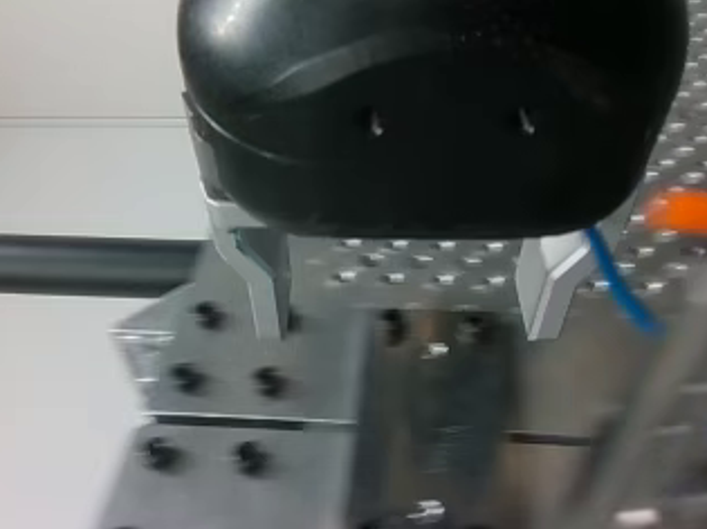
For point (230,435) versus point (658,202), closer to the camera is point (230,435).
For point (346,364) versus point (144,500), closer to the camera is point (144,500).
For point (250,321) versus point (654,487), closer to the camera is point (654,487).
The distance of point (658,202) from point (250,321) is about 18.6 centimetres.
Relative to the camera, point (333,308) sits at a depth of 26.8 centimetres.
